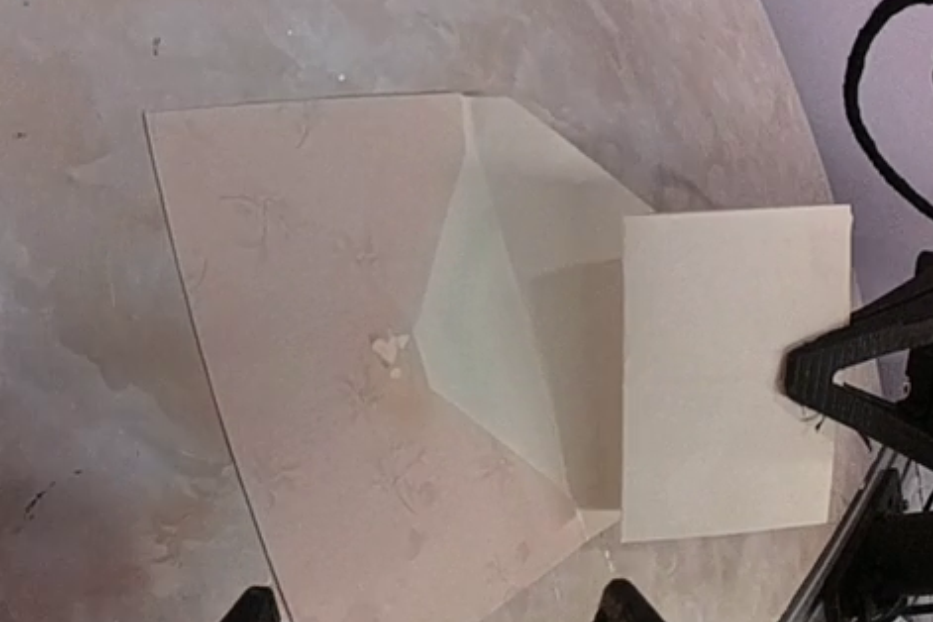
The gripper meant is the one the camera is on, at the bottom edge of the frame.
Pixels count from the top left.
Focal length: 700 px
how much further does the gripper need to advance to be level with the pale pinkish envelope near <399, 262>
around 12 centimetres
